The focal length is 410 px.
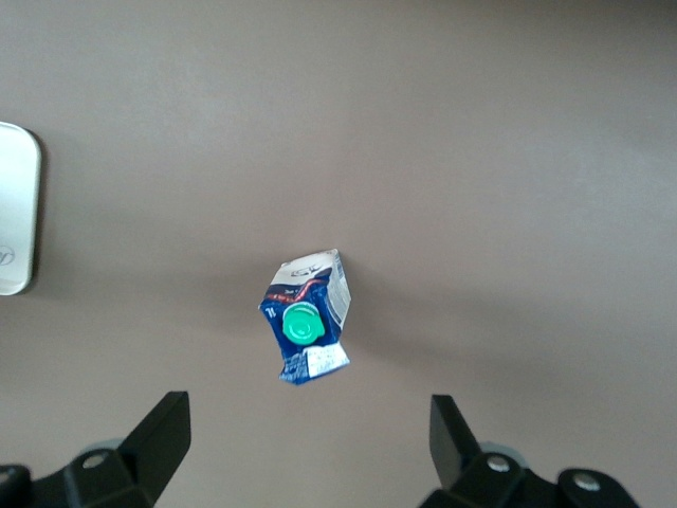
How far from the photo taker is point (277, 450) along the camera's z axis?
0.569 metres

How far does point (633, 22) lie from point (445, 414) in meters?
0.551

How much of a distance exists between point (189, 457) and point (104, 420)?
131 millimetres

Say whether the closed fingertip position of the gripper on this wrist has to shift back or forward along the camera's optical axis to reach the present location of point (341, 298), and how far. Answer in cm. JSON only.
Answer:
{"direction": "forward", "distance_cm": 30.5}

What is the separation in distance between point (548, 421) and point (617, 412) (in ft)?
0.299

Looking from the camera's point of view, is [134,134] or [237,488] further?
[237,488]

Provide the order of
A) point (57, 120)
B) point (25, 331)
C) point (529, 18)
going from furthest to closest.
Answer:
point (25, 331) > point (57, 120) > point (529, 18)

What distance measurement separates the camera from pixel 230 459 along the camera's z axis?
0.574 metres

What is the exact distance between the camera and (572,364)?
0.535 metres

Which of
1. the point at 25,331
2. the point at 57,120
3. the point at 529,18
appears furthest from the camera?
the point at 25,331

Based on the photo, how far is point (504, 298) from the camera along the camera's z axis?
0.523 metres

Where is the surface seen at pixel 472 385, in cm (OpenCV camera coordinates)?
(17.5, 17.4, 54.4)

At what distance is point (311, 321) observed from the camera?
0.339 metres

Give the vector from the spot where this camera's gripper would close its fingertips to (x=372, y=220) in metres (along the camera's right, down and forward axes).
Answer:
(0.050, -0.103, 0.349)

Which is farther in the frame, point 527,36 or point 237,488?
point 237,488

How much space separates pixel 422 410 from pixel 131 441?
49.4cm

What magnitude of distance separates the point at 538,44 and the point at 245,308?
1.571 feet

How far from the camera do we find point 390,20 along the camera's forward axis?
18.62 inches

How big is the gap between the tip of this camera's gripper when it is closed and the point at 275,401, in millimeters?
425

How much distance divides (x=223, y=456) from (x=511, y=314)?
0.440m

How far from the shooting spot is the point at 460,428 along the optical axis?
12.2cm

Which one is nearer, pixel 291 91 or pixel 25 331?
pixel 291 91

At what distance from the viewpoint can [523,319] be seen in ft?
1.728

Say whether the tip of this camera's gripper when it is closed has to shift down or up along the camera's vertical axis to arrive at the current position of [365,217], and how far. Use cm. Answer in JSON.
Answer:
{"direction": "up", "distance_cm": 10.7}

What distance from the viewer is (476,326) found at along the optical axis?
0.530m

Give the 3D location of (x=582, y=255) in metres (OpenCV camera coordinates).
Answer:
(0.303, 0.000, 0.511)

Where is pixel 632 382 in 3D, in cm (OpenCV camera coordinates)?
(38.5, 16.8, 53.6)
